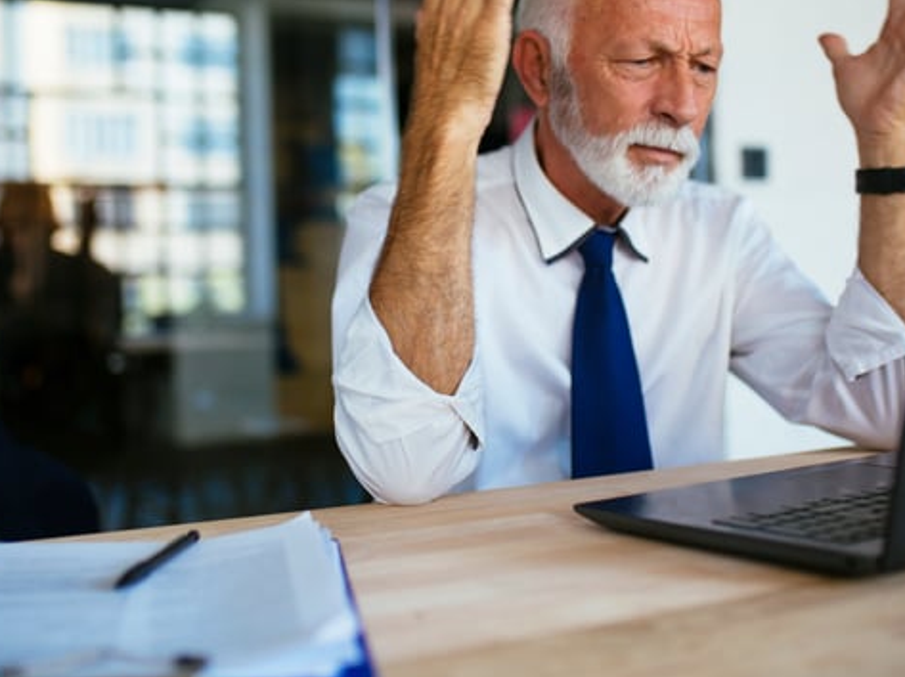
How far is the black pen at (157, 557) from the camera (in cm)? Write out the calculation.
Opposite edges: (114, 588), (199, 532)
True size across the view ≈ 7.3 cm
Size in the image = sqrt((199 - 114)^2 + (588 - 532)^2) = 102 px
Focal length ≈ 1080 px
Depth = focal length * true size / size in the image = 1080 * 7.3 / 102 = 77.3 cm
